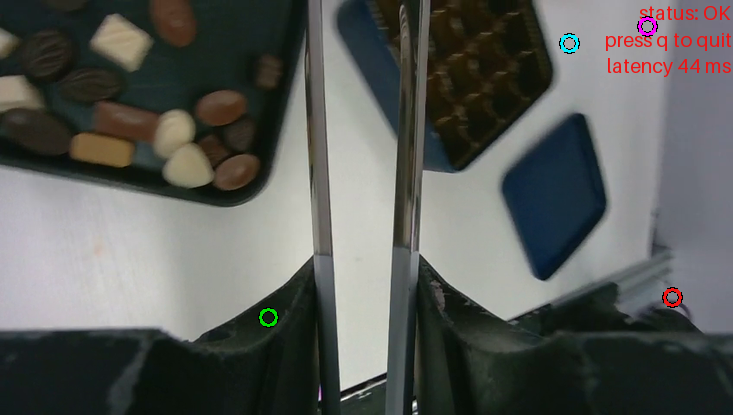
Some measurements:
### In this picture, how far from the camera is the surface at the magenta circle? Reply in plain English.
Relative to the camera, the surface at the magenta circle sits at a depth of 573mm.

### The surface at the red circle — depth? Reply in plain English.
The range from the camera to the surface at the red circle is 766mm.

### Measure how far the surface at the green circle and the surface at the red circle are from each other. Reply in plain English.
The straight-line distance between the surface at the green circle and the surface at the red circle is 954mm.

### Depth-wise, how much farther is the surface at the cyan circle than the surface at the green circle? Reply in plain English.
The depth offset of the surface at the cyan circle relative to the surface at the green circle is 409mm.

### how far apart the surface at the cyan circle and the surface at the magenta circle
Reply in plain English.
The distance of the surface at the cyan circle from the surface at the magenta circle is about 197mm.

